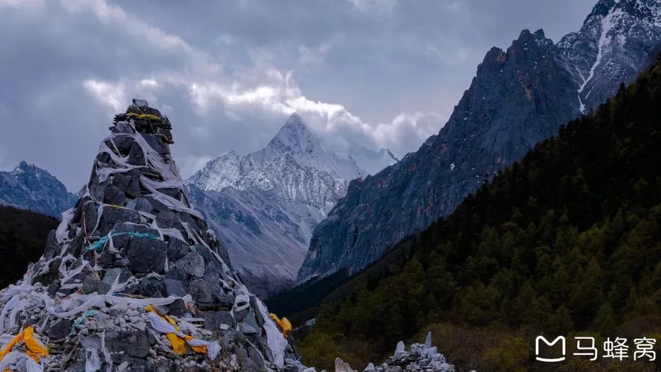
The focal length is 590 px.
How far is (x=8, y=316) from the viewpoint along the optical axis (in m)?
22.9

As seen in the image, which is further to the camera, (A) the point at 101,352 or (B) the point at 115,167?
(B) the point at 115,167

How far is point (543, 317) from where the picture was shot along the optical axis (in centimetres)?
4897

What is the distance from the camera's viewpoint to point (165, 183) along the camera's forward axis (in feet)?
90.9

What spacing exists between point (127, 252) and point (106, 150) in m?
6.82

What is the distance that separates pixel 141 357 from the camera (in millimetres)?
19469

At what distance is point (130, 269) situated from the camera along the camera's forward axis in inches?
897

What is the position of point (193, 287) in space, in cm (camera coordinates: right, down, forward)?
(-545, 406, 2336)

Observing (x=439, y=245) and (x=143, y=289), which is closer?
(x=143, y=289)

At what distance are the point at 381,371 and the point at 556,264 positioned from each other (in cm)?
3192

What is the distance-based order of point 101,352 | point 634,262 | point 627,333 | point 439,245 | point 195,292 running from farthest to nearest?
point 439,245
point 634,262
point 627,333
point 195,292
point 101,352

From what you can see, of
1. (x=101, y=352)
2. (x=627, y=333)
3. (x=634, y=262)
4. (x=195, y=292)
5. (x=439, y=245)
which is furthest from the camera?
(x=439, y=245)

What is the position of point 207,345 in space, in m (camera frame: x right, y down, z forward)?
(-4.39, 5.68, 20.88)

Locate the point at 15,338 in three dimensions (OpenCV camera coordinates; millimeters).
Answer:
(-10286, 4968, 19156)

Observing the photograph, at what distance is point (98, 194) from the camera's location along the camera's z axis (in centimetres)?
2611

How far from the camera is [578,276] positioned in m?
53.2

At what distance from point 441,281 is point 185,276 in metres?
41.8

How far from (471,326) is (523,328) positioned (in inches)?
206

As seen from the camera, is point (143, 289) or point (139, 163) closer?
point (143, 289)

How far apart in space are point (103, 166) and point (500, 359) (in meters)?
28.8

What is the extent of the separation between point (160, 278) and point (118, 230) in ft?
9.02

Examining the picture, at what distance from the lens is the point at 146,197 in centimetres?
2634

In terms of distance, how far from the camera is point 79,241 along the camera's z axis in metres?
24.4
